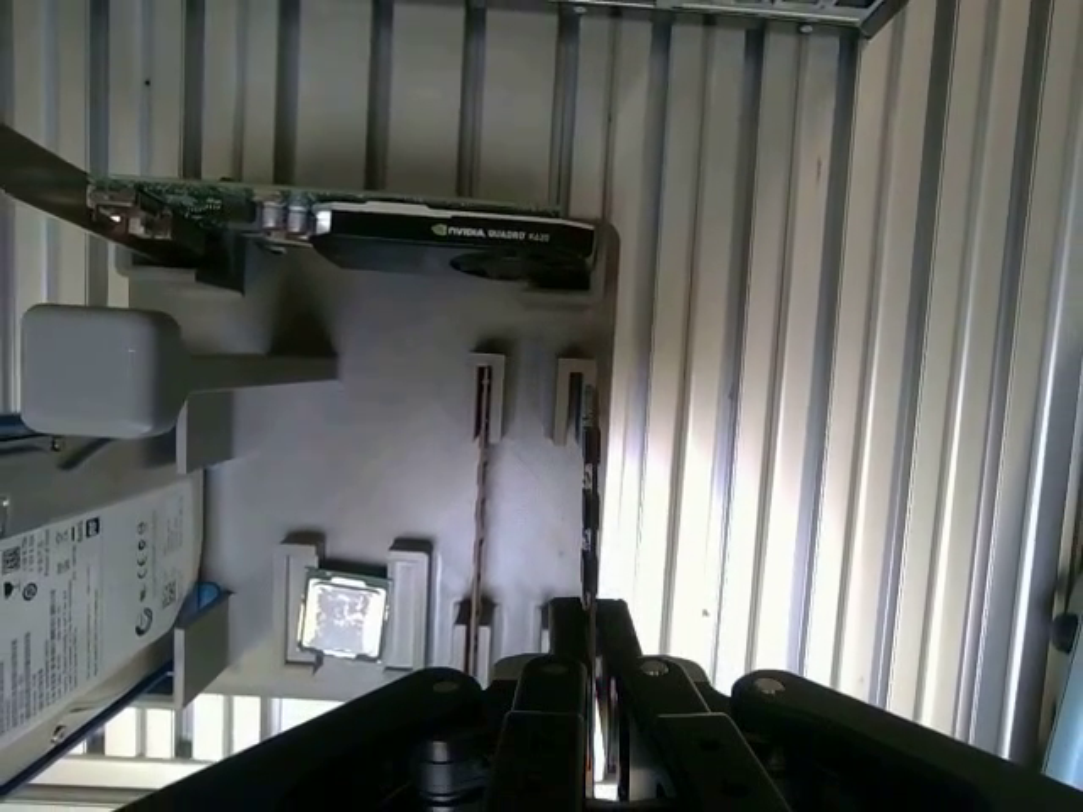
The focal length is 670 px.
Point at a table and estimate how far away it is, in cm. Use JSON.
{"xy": [764, 339], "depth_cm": 28.9}
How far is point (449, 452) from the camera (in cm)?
28.5
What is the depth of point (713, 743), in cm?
8.9
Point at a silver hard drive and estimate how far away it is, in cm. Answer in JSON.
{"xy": [87, 591], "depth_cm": 21.5}
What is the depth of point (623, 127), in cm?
28.0
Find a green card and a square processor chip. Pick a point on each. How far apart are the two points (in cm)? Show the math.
Green card: pixel (391, 220), depth ≈ 20.5 cm
Square processor chip: pixel (342, 613), depth ≈ 28.0 cm
Gap in the image plane ≈ 14.8 cm
Depth gap = 28.0 - 20.5 = 7.5 cm
Straight-line distance = √(gap in the image plane² + depth gap²) = √(14.8² + 7.5²) = 16.6 cm
